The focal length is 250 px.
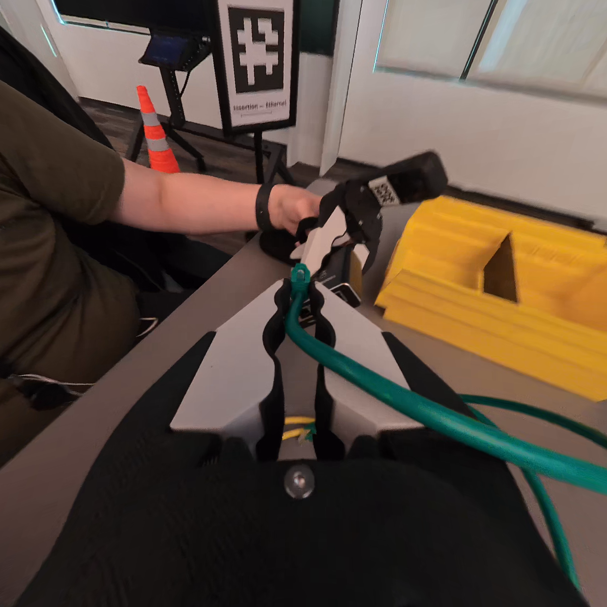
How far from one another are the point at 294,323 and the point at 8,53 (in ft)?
2.253

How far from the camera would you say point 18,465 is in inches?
8.85

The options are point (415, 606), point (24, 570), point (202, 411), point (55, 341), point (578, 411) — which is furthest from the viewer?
point (55, 341)

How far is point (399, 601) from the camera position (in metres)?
0.037

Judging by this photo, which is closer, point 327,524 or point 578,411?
point 327,524

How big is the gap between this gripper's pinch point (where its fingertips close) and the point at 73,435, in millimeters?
272

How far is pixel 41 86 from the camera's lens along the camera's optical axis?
0.444m

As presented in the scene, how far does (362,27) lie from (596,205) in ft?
7.858

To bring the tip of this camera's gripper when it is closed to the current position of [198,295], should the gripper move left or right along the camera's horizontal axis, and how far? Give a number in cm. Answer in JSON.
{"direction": "left", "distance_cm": 15.3}

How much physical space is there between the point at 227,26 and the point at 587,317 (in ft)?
2.903

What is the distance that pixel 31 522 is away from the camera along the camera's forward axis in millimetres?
201

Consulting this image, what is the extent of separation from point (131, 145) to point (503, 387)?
7.802 feet

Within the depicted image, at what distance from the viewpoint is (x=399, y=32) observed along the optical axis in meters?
1.966

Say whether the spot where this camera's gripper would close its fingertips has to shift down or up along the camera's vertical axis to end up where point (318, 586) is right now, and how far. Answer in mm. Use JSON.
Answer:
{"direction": "down", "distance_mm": 54}

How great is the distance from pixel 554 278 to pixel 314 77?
2.552m

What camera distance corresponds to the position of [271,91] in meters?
0.714

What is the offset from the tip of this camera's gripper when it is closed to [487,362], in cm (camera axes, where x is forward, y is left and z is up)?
(17.9, -24.3, -8.9)

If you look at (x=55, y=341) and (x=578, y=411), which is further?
(x=55, y=341)

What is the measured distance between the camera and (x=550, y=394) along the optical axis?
30.9cm

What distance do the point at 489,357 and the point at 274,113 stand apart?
835mm

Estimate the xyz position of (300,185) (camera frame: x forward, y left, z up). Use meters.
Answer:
(2.276, 0.030, 1.053)

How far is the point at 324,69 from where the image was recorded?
2.076 metres

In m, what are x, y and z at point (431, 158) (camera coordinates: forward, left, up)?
(0.236, -0.118, 0.134)

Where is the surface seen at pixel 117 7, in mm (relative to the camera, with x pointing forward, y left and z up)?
(1256, 919, 1460)

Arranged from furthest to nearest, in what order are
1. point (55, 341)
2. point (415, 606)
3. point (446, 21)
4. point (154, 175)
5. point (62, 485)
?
point (446, 21)
point (154, 175)
point (55, 341)
point (62, 485)
point (415, 606)

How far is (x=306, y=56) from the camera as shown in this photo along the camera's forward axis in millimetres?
2049

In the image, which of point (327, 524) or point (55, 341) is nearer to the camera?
point (327, 524)
